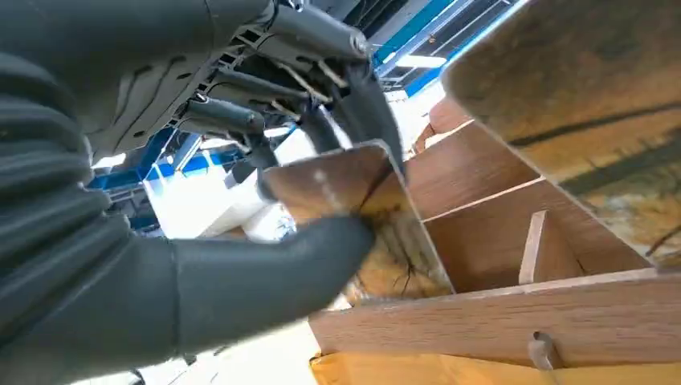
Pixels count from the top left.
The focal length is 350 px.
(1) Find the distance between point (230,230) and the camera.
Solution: ~96.1cm.
